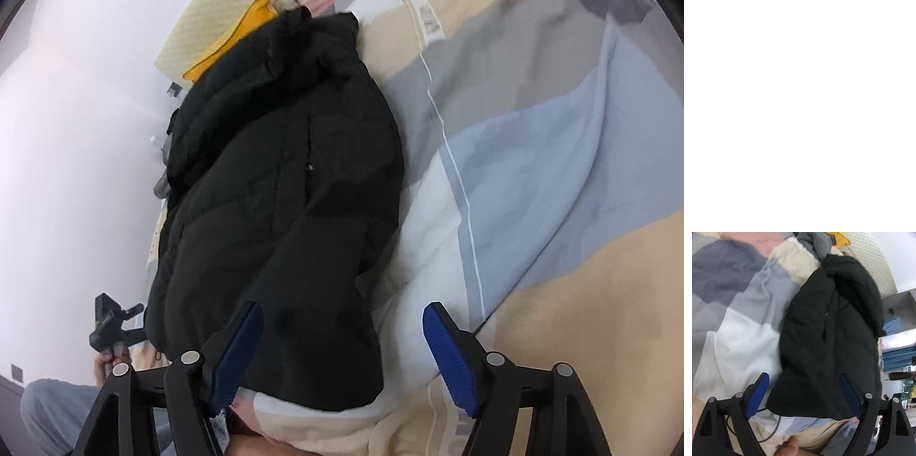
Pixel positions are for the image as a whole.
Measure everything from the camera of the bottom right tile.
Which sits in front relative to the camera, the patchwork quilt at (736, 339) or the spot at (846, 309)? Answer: the patchwork quilt at (736, 339)
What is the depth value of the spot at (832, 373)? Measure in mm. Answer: 143 mm
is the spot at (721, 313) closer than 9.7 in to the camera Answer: yes
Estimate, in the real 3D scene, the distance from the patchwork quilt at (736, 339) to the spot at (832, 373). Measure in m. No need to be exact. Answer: 0.14 m
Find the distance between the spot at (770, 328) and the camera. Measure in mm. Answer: 138 mm
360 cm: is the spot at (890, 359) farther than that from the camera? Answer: no
